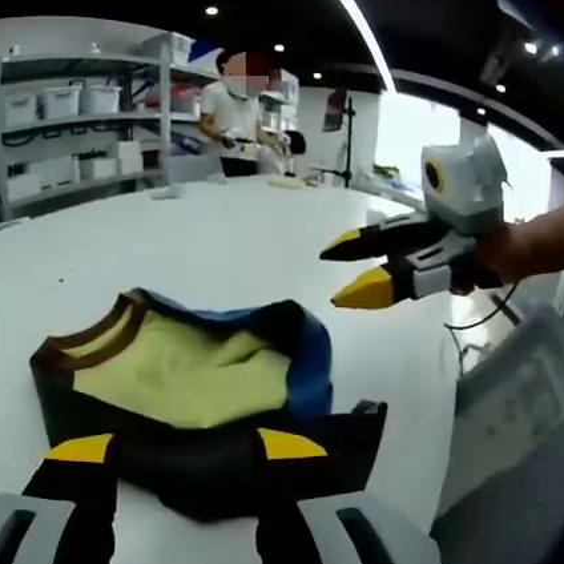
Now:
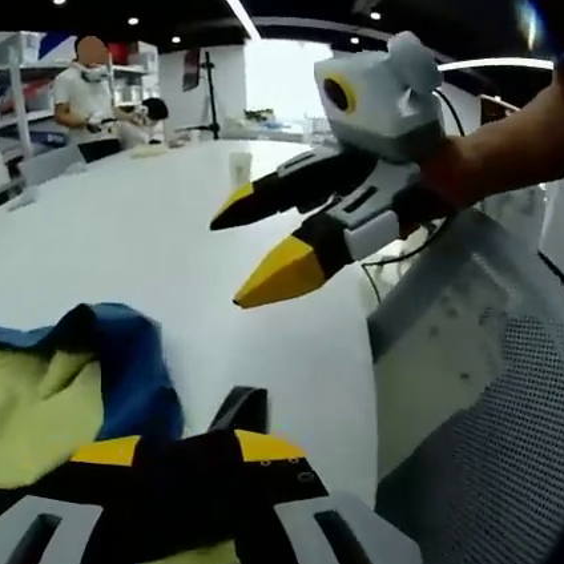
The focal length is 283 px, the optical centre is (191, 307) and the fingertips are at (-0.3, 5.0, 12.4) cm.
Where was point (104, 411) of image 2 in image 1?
[287, 389]
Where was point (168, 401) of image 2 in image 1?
[329, 395]
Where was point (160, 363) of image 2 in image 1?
[330, 365]
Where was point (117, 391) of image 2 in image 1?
[294, 378]
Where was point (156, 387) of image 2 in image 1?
[327, 383]
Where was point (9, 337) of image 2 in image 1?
[180, 307]
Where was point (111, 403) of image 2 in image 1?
[294, 383]
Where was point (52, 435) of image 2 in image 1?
[231, 396]
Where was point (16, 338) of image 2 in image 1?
[193, 310]
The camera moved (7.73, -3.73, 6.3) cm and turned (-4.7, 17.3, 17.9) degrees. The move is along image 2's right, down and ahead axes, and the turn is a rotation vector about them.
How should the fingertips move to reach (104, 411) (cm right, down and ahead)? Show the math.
Match in image 1: (287, 389)
Lens distortion: too large to triangulate
Depth: about 16.3 cm
Right of the camera: about -5.4 cm
Down from the camera: about 6.6 cm
Offset = (right, down, depth) - fingertips = (-5.4, 6.6, 16.3) - (-0.3, 5.0, 12.4) = (-5.1, 1.6, 3.9) cm
Between the fingers? no
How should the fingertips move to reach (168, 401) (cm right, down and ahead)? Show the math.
Match in image 1: (329, 395)
Lens distortion: too large to triangulate
Depth: about 17.9 cm
Right of the camera: about -1.5 cm
Down from the camera: about 6.2 cm
Offset = (right, down, depth) - fingertips = (-1.5, 6.2, 17.9) - (-0.3, 5.0, 12.4) = (-1.2, 1.2, 5.5) cm
Between the fingers? no
